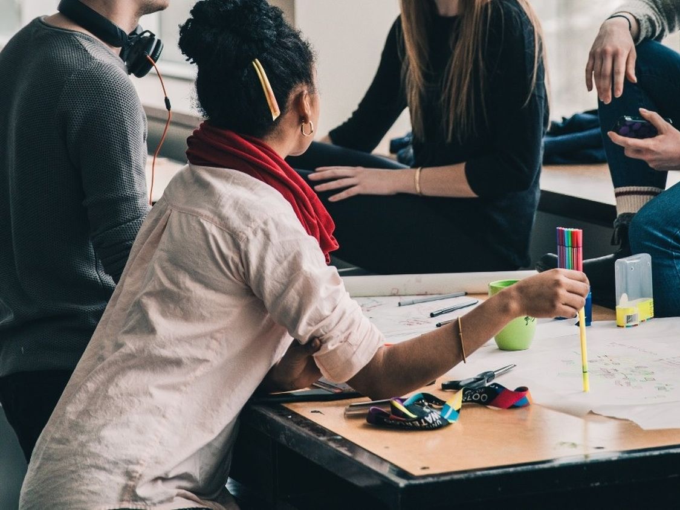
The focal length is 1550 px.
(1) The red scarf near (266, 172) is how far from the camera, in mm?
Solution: ~2240 mm.
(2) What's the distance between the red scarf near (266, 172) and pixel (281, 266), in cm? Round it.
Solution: ~16 cm.
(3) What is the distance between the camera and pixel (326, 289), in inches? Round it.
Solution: ~85 in.
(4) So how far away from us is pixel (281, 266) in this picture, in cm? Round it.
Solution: ~216 cm.
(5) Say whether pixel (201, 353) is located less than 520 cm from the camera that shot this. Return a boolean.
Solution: True
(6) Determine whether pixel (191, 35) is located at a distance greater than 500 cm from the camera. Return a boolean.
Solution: False
